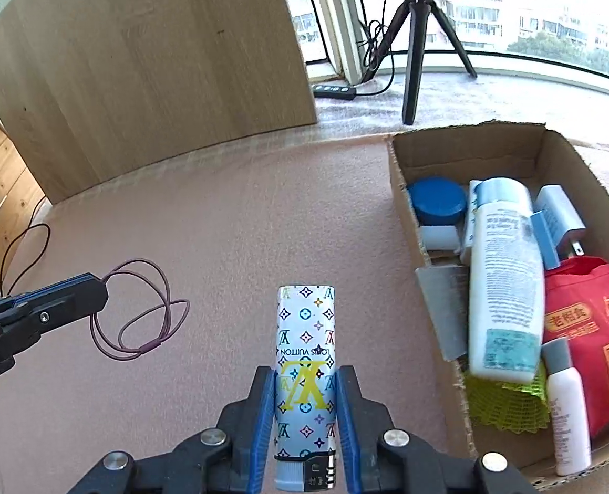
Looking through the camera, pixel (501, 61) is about 39.9 cm away.
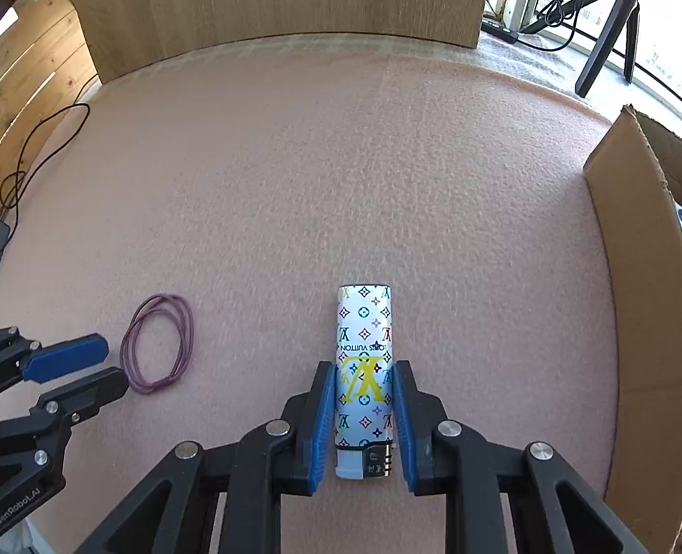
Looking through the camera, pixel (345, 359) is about 11.3 cm away.
